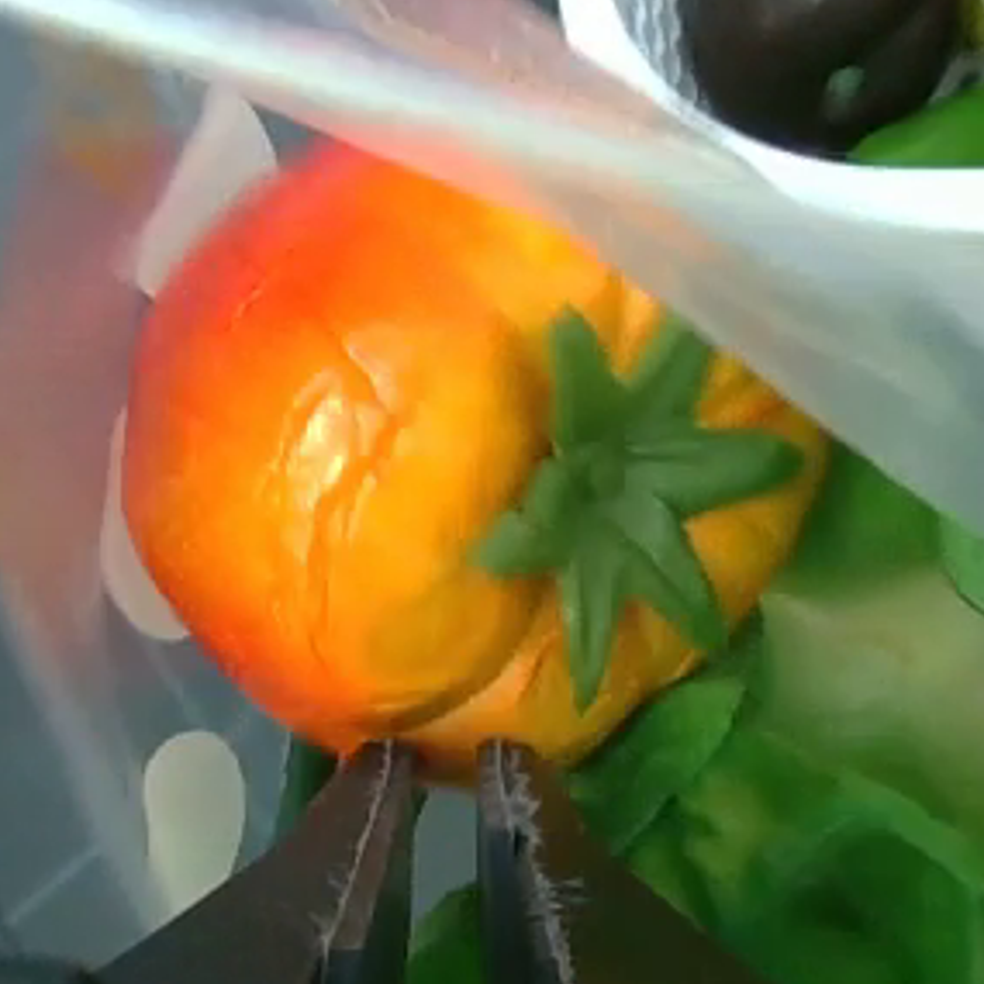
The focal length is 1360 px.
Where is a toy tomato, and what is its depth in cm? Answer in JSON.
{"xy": [454, 498], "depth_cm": 13.3}
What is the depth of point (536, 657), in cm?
14.3
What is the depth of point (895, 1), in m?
0.280
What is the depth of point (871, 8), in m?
0.280
